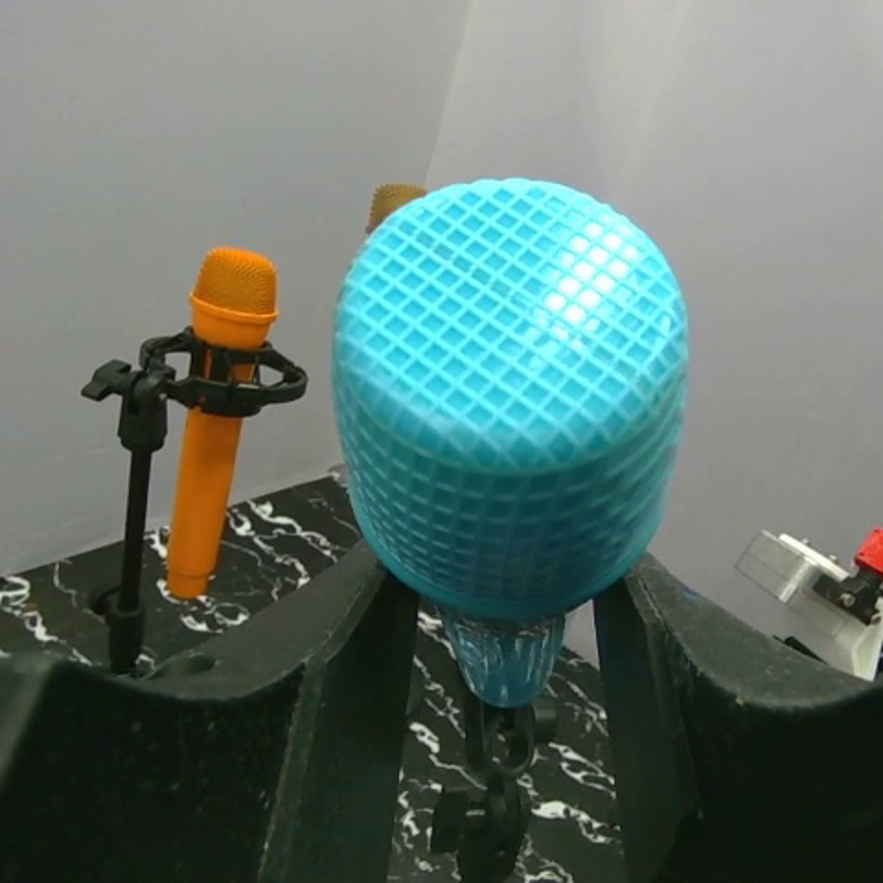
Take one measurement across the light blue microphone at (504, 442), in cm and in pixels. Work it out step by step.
Actual span ≈ 3.5 cm
Opposite edges: (343, 442), (677, 442)
Apparent span = 677 - 343 = 334 px
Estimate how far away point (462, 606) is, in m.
0.09
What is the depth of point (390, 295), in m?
0.07
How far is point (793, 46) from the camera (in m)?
0.54
